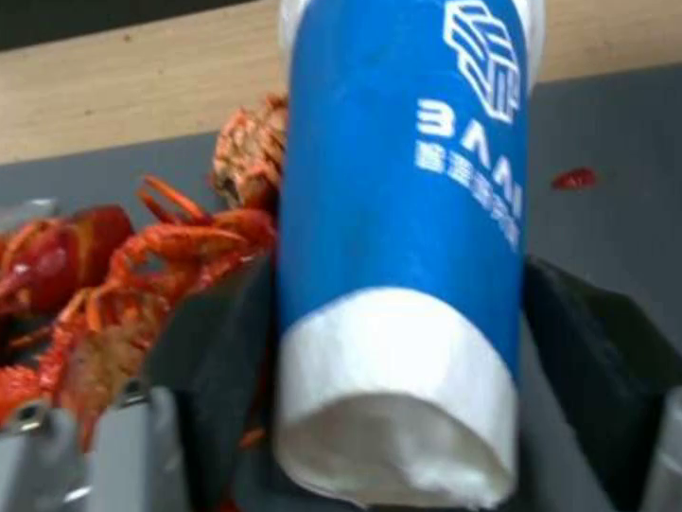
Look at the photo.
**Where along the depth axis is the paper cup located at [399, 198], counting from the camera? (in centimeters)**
About 10.9 centimeters.

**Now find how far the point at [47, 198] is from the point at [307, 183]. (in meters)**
About 0.161 meters.

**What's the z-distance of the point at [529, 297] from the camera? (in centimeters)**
About 12.9 centimeters.

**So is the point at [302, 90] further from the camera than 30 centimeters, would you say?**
No.

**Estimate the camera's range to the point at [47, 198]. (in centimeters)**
About 21.8 centimeters.

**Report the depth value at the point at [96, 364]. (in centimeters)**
About 11.5 centimeters.

